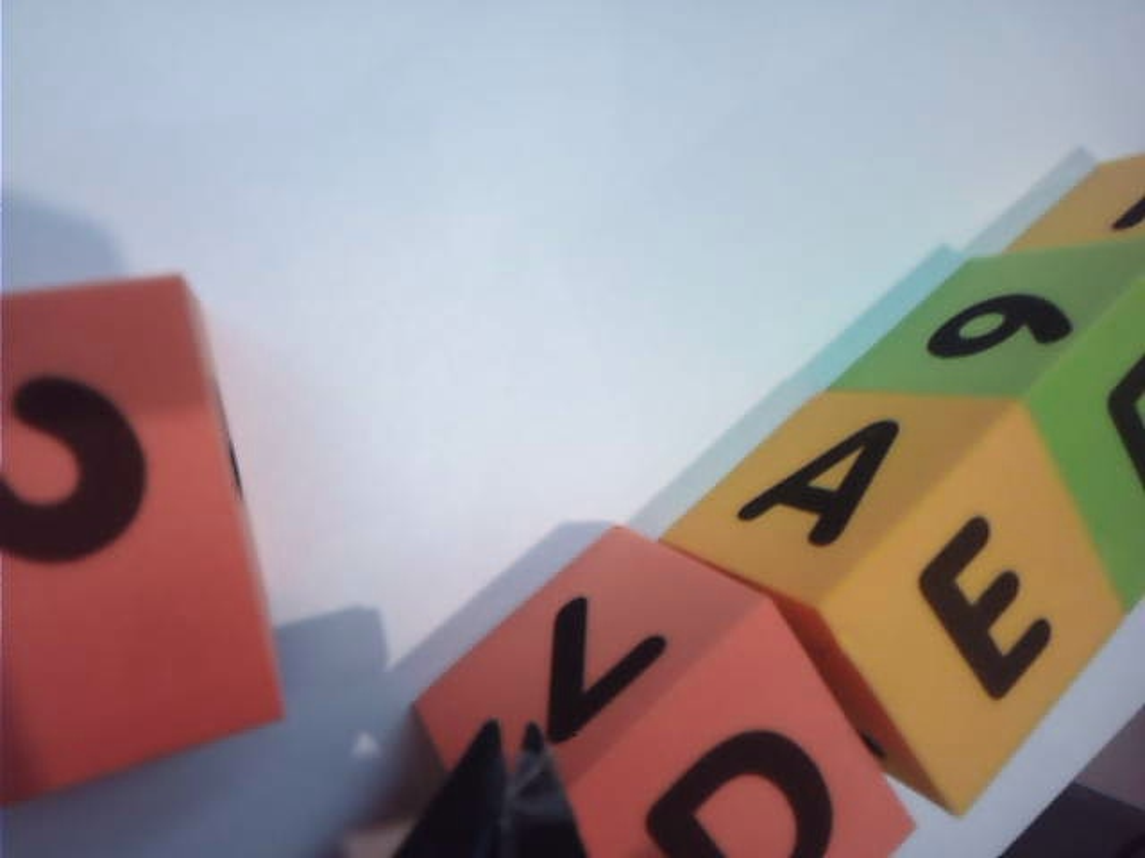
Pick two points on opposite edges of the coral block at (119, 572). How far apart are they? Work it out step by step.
True size ~ 4.9 cm
Edge pixels: (85, 287), (142, 761)
Apparent size = sqrt((142 - 85)**2 + (761 - 287)**2) = 477 px
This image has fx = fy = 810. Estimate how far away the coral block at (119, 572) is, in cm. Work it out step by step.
Distance = focal length * true size / apparent size = 810 * 4.9 / 477 = 8.3 cm
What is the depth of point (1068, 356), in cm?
13.7
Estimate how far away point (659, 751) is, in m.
0.11
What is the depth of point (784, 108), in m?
0.17
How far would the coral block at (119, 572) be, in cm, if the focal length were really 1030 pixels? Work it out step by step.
Distance = focal length * true size / apparent size = 1030 * 4.9 / 477 = 10.6 cm
